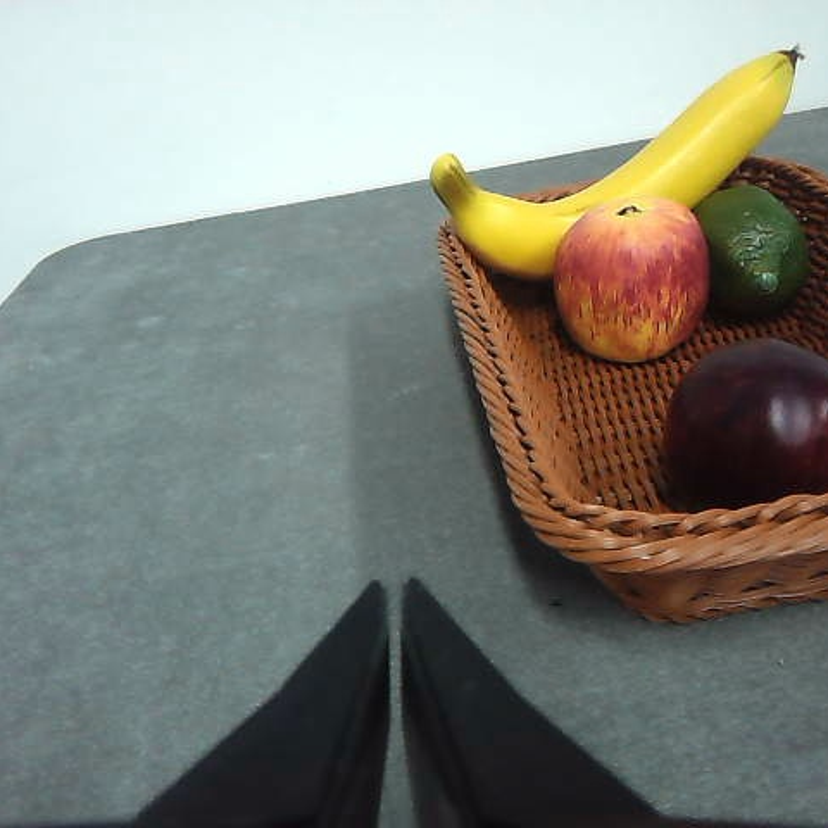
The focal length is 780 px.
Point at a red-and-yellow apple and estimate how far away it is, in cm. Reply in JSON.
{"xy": [633, 278], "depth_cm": 33.9}
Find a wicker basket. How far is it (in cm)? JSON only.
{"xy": [642, 549], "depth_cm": 20.6}
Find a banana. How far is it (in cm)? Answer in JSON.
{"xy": [642, 164], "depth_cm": 40.6}
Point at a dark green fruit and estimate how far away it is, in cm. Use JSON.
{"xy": [754, 247], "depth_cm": 36.0}
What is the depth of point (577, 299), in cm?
35.8
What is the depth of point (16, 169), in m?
0.681
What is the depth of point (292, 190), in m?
0.720
